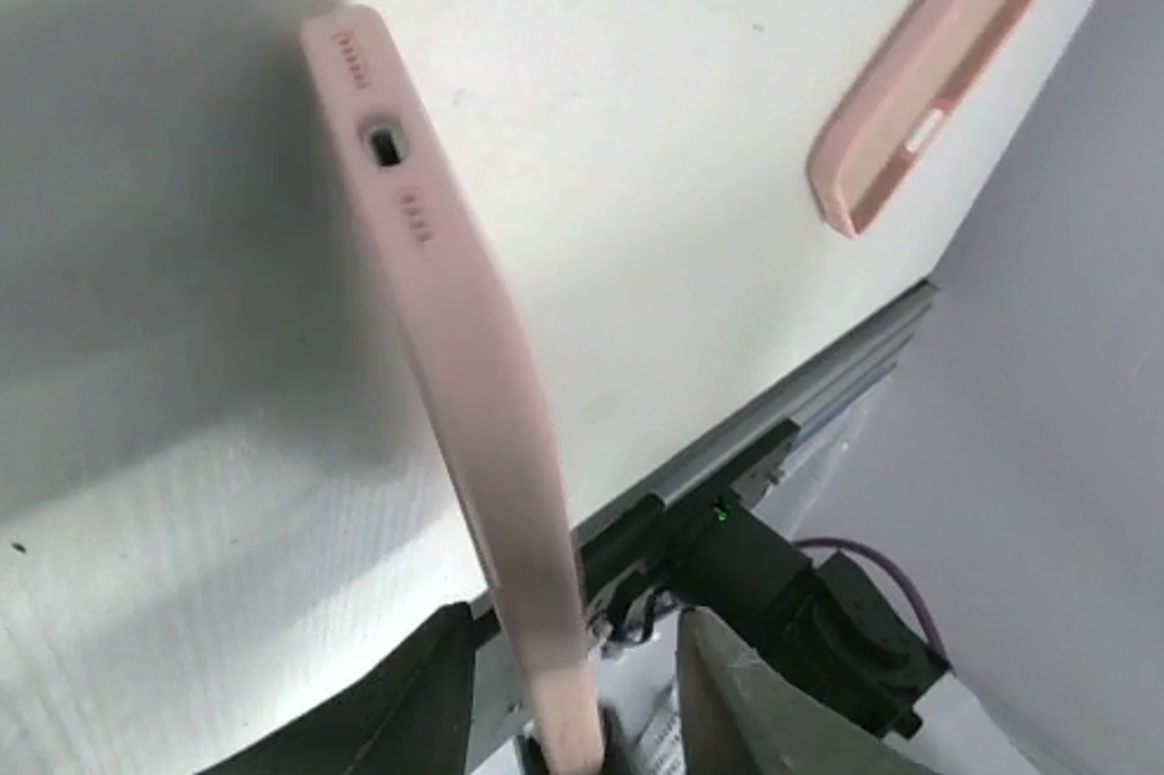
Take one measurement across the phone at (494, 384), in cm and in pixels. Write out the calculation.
Real size: about 1.2 cm
Edges: (427, 408), (535, 370)
Apparent size = sqrt((535 - 427)^2 + (408 - 370)^2) = 114 px
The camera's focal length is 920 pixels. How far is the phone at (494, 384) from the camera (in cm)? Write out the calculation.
Distance = focal length * real size / apparent size = 920 * 1.2 / 114 = 9.7 cm
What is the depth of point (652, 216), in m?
0.25
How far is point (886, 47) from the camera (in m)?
0.30
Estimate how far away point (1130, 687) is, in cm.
72.9
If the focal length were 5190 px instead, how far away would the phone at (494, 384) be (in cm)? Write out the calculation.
Distance = focal length * real size / apparent size = 5190 * 1.2 / 114 = 54.6 cm
